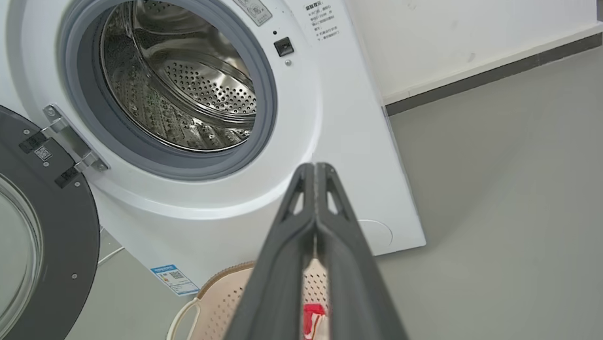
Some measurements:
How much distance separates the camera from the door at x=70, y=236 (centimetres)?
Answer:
I'd estimate 54.2 cm.
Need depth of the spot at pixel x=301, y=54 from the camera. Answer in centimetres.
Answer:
Looks like 44.6 cm.
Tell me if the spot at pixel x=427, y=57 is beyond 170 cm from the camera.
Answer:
no
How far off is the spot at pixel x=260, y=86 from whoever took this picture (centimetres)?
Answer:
Looks like 48.0 cm.
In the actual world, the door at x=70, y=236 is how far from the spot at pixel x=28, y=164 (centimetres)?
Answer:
That's roughly 13.3 cm.
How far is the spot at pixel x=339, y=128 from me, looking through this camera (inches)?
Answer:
About 19.4 in.
